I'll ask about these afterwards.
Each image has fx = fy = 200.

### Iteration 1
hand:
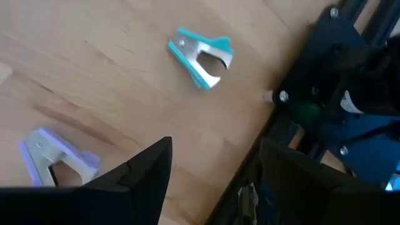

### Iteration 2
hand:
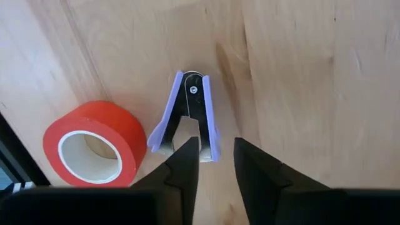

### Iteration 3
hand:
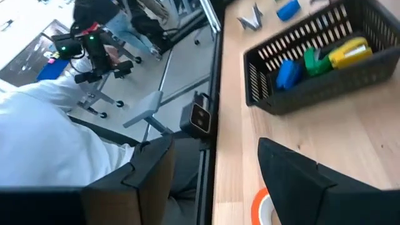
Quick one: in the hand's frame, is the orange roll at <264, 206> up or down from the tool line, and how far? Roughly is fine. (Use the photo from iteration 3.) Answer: Around 4 inches down, I think.
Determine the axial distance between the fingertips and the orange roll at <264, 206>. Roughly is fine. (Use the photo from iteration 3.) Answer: Around 2 inches forward.
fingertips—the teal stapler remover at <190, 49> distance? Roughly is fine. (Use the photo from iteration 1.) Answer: Approximately 4 inches.
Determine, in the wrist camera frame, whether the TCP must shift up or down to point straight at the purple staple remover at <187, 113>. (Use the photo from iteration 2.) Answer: Up.
